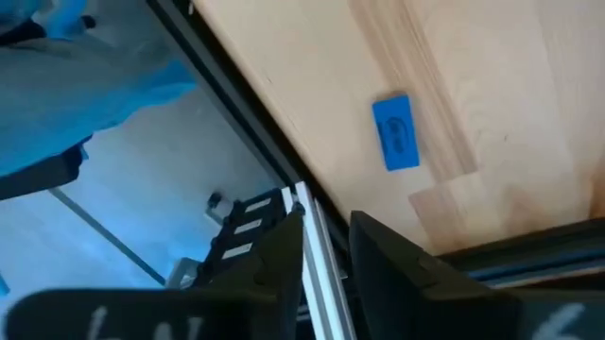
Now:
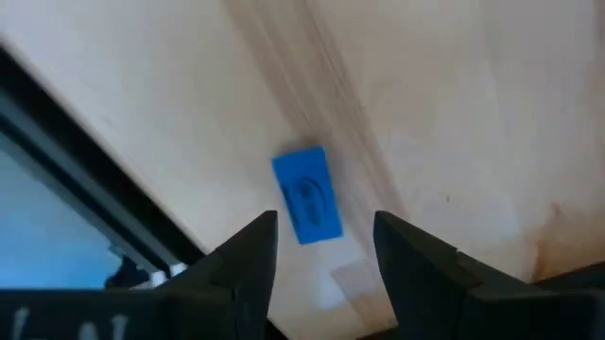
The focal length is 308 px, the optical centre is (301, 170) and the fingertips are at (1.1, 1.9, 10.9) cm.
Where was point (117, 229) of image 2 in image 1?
[264, 153]
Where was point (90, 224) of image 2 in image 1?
[248, 149]
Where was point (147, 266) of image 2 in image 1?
[280, 183]
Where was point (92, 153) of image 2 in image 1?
[254, 100]
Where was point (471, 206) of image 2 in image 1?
[526, 144]
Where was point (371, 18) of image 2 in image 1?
out of view
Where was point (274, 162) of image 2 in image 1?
[373, 106]
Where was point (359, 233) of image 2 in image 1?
[432, 164]
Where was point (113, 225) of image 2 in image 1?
[262, 151]
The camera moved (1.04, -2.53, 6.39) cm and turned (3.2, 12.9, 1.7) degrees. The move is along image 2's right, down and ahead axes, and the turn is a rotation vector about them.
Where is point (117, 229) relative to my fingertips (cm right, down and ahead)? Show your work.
Same point in image 1: (264, 153)
Lens distortion: small
Corrected for the turn = (264, 153) rotated by (-3.2, -12.9, -1.7) degrees = (190, 172)
Shift in x = 190 − 117 = 73 px
Pixels from centre = 190 − 301 = -111 px
Depth = (focal length × move right − pixels from centre × move ahead) ÷ shift = (308 × 1.04 − (-111) × 6.39) ÷ 73 = (320.32 − (-709.29)) ÷ 73 = 1029.61 ÷ 73 = 14.1 cm
Right of the camera = (x − centre x) × depth ÷ focal length = (117 − 301) × 14.1 ÷ 308 = -8.4 cm
Down from the camera = (y − centre y) × depth ÷ focal length = (229 − 170) × 14.1 ÷ 308 = 2.7 cm
From the fingertips = (right, down, depth) − fingertips = (-8.4, 2.7, 14.1) − (1.1, 1.9, 10.9) = (-9.5, 0.8, 3.2) cm
If I closed now, would that point be between the fingertips? no
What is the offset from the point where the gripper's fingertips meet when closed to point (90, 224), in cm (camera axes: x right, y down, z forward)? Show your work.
Same point in image 1: (248, 149)
Lens distortion: small
Corrected for the turn = (248, 149) rotated by (-3.2, -12.9, -1.7) degrees = (172, 168)
Shift in x = 172 − 90 = 82 px
Pixels from centre = 172 − 301 = -129 px
Depth = (focal length × move right − pixels from centre × move ahead) ÷ shift = (308 × 1.04 − (-129) × 6.39) ÷ 82 = (320.32 − (-824.31)) ÷ 82 = 1144.63 ÷ 82 = 14.0 cm
Right of the camera ≈ -9.8 cm
Down from the camera ≈ 2.5 cm
From the fingertips = (right, down, depth) − fingertips = (-9.8, 2.5, 14.0) − (1.1, 1.9, 10.9) = (-10.9, 0.6, 3.1) cm
If I closed now, would that point be between the fingertips? no
